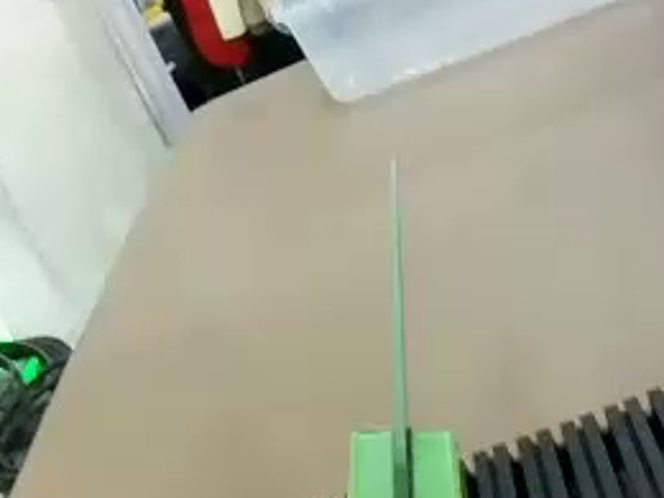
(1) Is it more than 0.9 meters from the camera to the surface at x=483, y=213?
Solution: No.
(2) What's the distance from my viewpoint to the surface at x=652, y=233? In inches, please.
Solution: Approximately 16.7 inches.
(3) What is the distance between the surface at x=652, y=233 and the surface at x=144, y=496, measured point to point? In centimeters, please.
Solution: Approximately 26.9 centimeters.
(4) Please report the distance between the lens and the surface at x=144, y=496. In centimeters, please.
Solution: Approximately 40.6 centimeters.
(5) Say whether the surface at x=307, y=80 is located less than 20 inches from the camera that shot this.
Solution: No.
